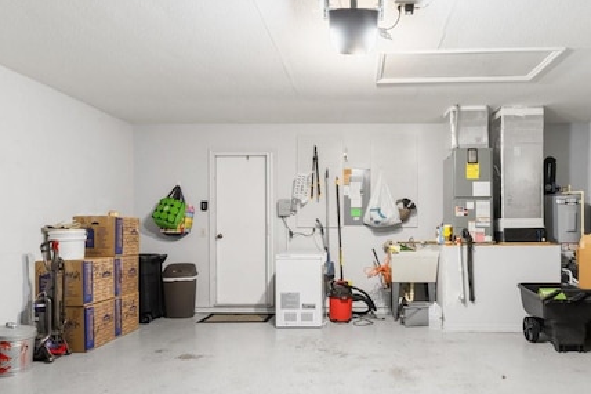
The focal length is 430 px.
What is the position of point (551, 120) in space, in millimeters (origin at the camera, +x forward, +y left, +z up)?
(5339, -3341, 992)

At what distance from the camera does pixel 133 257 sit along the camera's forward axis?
517cm

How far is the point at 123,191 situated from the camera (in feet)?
19.8

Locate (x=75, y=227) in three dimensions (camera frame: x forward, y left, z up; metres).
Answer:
(4.60, 2.17, -0.33)

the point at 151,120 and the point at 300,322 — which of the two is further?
the point at 151,120

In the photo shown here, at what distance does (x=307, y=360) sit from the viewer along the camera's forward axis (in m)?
3.65

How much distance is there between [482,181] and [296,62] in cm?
260

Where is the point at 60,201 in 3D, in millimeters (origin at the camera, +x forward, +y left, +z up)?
(4855, 2427, -68)

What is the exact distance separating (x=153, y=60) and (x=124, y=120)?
251cm

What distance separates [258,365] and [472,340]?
2.18 m

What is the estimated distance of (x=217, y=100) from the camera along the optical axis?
501 centimetres

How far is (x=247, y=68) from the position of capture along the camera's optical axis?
3969 millimetres

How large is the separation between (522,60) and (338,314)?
3.30 metres

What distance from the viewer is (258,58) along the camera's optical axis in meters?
3.74

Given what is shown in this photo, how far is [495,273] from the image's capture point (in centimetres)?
449

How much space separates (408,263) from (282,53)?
2668 mm

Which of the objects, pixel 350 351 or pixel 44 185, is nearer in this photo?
pixel 350 351

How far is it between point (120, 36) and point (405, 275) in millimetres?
3570

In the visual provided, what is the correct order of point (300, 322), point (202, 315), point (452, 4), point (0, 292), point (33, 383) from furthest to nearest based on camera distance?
point (202, 315) → point (300, 322) → point (0, 292) → point (33, 383) → point (452, 4)

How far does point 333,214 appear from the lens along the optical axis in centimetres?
584

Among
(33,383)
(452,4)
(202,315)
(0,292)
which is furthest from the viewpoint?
(202,315)

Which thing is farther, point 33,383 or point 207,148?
point 207,148

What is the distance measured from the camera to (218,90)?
4.65m
